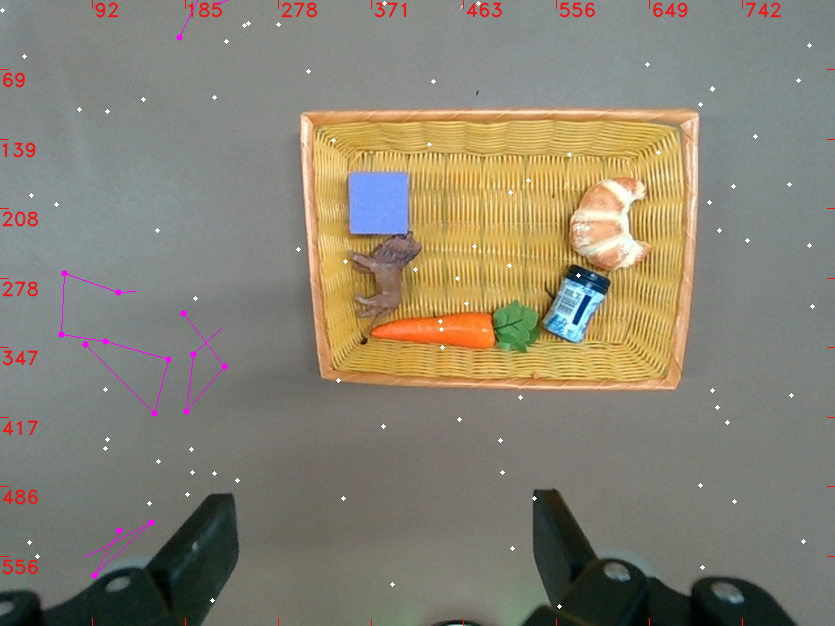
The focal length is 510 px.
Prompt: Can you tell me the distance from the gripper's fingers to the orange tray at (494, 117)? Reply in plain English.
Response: I'd put it at 0.420 m.

